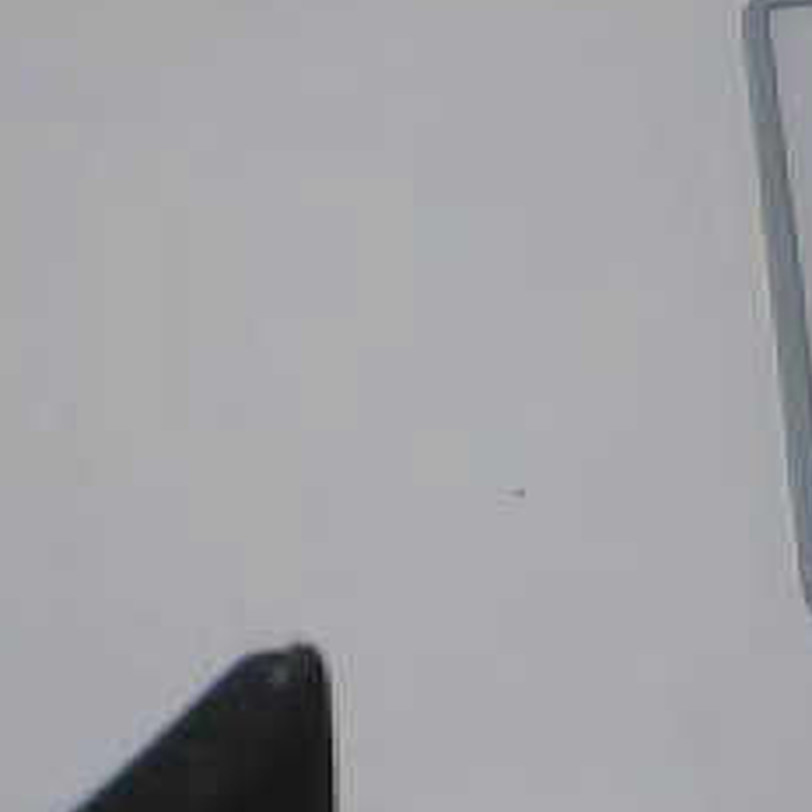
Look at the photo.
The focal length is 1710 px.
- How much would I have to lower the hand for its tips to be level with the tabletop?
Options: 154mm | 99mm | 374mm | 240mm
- 240mm
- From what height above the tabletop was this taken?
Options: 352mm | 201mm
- 352mm
